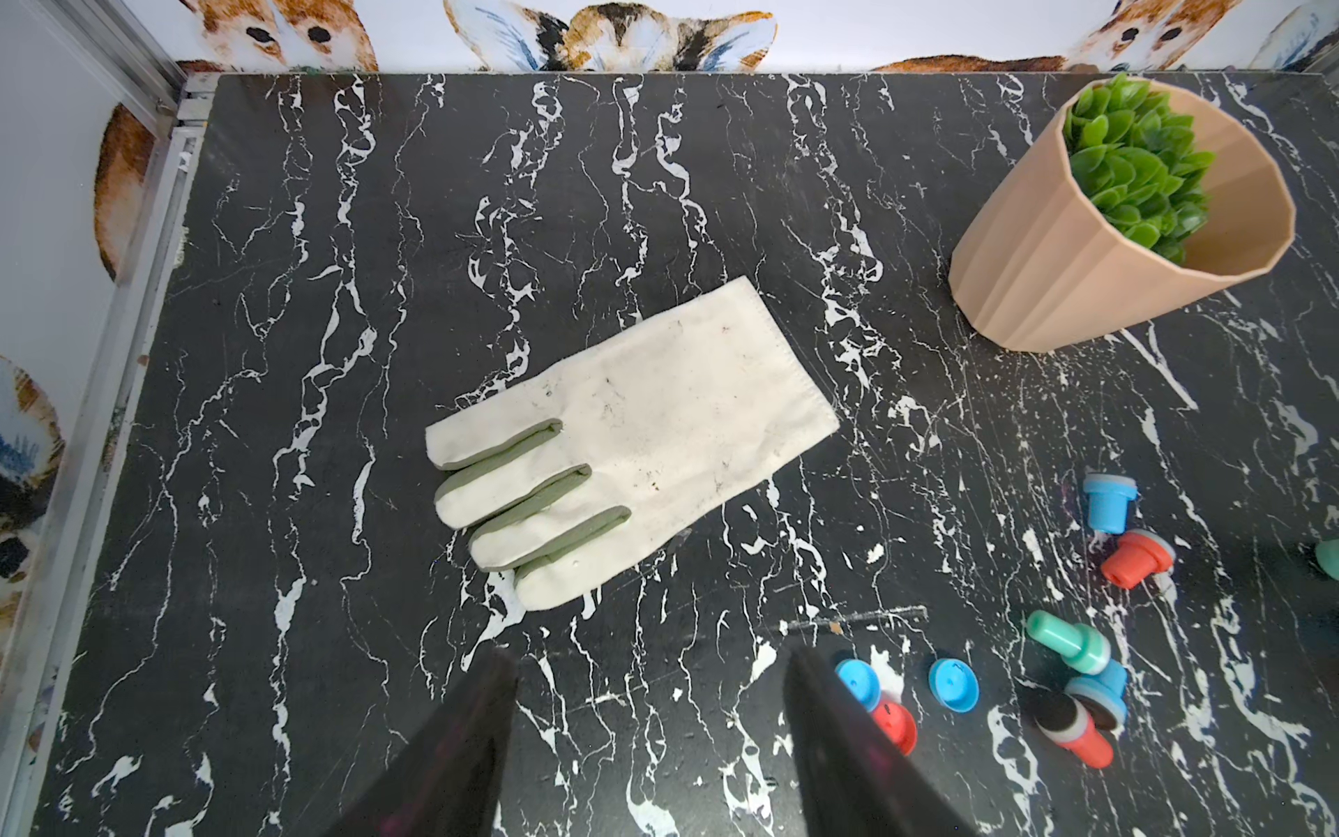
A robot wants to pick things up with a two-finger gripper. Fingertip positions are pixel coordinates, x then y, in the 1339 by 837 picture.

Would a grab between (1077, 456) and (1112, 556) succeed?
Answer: No

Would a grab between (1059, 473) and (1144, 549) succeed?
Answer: No

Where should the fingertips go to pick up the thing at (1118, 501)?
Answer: [[1055, 509], [1146, 512]]

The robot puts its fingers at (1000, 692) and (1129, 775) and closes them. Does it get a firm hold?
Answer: Yes

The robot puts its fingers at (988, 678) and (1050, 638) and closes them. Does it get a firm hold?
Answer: No

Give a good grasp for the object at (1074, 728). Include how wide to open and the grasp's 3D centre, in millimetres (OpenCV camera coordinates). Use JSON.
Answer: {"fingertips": [[1041, 759], [1075, 611]], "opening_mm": 87, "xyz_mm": [247, 156, 285]}

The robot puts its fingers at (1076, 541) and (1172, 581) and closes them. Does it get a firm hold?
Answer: Yes

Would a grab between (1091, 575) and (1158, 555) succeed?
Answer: Yes

